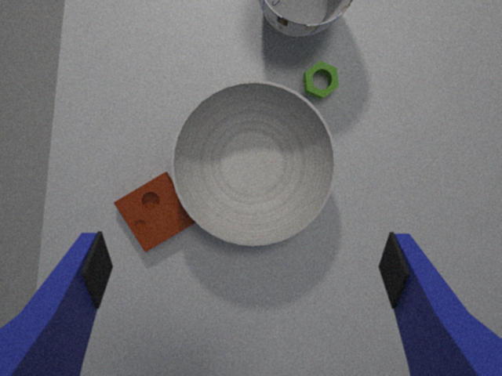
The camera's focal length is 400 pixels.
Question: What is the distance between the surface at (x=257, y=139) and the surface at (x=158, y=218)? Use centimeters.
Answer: 16 centimeters

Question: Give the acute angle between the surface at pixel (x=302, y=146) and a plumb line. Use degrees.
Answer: 46°

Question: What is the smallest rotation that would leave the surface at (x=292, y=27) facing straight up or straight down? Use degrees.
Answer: 87°

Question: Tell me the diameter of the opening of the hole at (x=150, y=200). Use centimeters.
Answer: 2 centimeters

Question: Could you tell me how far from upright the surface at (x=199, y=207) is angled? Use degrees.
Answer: 27°

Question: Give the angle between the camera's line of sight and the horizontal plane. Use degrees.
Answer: 84°

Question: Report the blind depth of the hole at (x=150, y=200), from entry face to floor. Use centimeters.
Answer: 1 centimeter

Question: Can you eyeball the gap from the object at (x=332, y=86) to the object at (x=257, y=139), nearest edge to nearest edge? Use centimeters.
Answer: 3 centimeters

